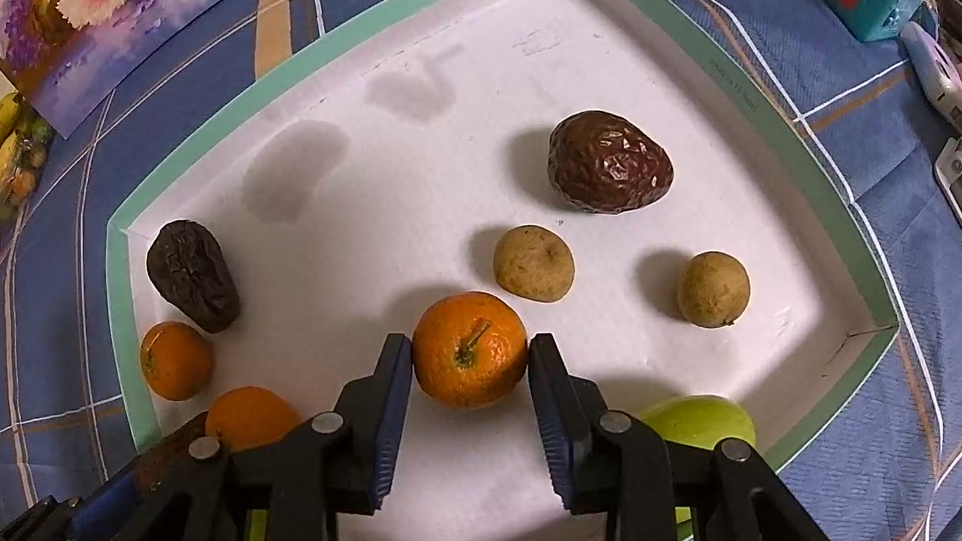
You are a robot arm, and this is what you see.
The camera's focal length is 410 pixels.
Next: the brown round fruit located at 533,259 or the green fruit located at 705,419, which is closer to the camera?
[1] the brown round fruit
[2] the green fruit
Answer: [2] the green fruit
